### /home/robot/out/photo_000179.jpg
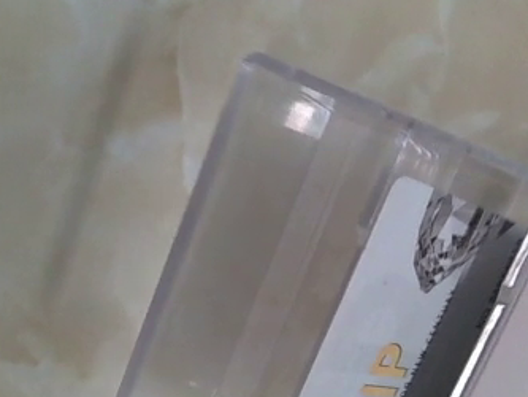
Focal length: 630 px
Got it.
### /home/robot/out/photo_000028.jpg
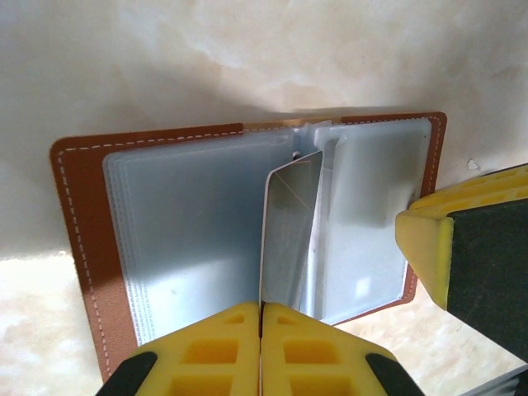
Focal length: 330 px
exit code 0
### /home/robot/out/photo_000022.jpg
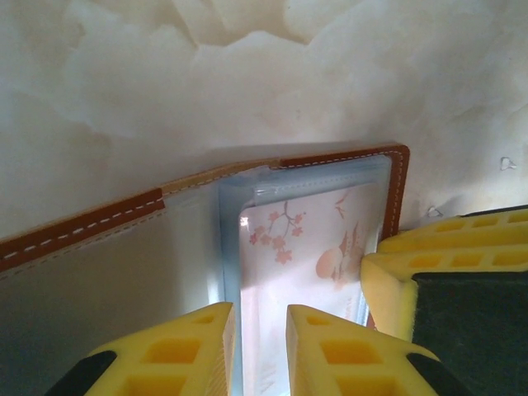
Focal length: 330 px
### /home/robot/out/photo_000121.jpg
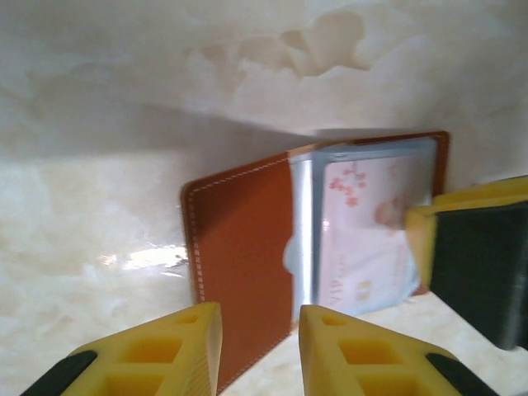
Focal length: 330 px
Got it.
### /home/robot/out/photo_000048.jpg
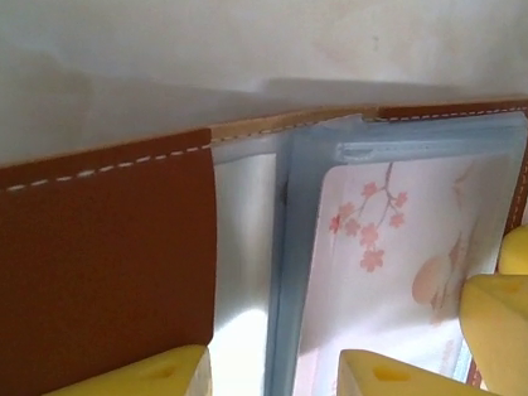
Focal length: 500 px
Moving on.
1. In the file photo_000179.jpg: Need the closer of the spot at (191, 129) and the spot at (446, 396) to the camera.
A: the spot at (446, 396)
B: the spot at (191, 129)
A
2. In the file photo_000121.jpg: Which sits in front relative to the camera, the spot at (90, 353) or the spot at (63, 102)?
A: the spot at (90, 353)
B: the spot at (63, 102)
A
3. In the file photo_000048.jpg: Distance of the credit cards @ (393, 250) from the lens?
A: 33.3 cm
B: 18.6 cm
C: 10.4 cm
C
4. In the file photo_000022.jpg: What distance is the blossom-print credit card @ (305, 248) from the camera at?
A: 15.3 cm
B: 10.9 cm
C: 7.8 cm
B
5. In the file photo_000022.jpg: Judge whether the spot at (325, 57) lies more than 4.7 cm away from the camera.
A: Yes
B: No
A
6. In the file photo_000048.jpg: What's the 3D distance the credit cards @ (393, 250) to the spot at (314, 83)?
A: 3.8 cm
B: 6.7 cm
A
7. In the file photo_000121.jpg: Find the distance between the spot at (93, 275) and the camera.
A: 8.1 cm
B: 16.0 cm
B
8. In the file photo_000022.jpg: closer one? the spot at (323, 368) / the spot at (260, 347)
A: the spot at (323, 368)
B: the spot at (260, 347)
A
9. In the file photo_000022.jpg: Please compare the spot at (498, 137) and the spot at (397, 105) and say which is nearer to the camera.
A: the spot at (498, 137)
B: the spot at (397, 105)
B
